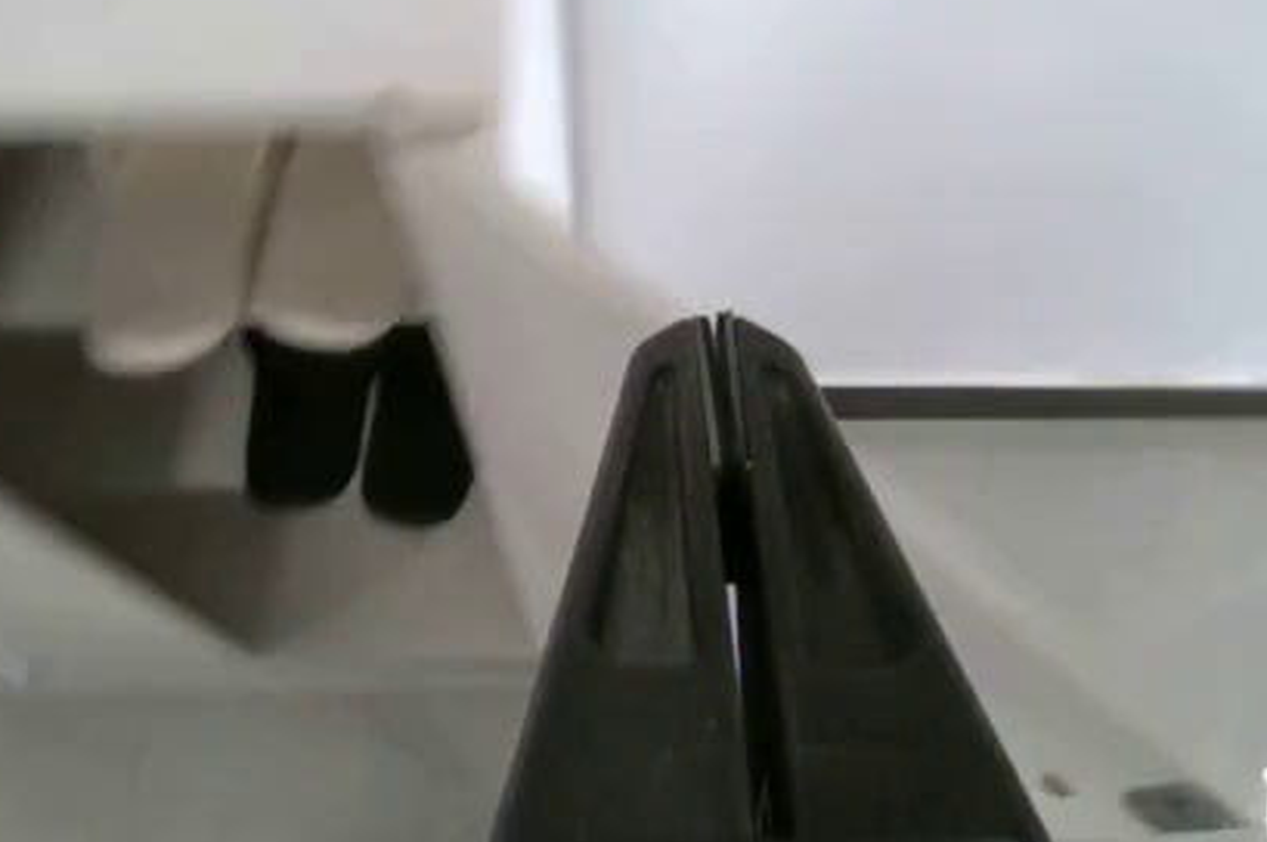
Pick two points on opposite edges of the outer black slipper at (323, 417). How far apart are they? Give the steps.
Actual span ≈ 7.5 cm
Edge pixels: (252, 417), (363, 417)
Span in pixels = 363 - 252 = 111 px
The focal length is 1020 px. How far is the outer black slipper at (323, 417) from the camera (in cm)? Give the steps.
Depth = focal length · actual span / span in pixels = 1020 · 7.5 / 111 = 68.9 cm
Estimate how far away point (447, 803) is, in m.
0.956
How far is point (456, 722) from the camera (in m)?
0.983
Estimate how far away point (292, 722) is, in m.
0.987
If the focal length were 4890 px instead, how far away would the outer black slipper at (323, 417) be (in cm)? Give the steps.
Depth = focal length · actual span / span in pixels = 4890 · 7.5 / 111 = 330.4 cm
